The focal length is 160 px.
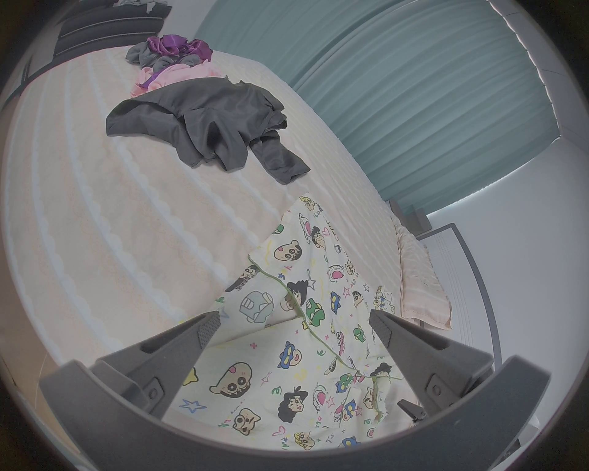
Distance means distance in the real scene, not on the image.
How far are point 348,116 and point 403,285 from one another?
1.339 meters

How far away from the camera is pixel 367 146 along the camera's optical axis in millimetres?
1212

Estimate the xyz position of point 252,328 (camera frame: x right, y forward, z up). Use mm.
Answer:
(-52, 180, -117)

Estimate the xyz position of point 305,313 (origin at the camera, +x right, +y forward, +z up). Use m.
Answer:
(0.018, 0.234, -0.123)

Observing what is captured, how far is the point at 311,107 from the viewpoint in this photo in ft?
3.838

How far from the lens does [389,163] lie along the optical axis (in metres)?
1.233

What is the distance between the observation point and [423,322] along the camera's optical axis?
0.704 meters

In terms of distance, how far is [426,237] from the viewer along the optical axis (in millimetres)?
1139

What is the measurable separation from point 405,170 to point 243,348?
1677 mm

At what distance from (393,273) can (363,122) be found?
1223mm

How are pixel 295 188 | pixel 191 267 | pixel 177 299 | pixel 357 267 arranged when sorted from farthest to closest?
pixel 357 267
pixel 295 188
pixel 191 267
pixel 177 299

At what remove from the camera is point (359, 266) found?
451 mm

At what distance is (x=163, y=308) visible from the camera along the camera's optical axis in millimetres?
137

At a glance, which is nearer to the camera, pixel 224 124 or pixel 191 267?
pixel 191 267

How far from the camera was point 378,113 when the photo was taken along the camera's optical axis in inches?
39.64

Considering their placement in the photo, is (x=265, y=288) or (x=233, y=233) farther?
(x=233, y=233)

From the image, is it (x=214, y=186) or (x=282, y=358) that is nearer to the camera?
(x=282, y=358)

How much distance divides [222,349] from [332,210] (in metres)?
0.427

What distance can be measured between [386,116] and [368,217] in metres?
1.027

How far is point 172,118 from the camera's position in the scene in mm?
182

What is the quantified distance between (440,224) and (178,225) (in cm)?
176.1

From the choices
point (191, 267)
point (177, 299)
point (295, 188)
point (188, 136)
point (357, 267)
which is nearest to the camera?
point (177, 299)

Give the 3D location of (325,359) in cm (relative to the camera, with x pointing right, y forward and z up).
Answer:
(5.6, 23.2, -21.6)
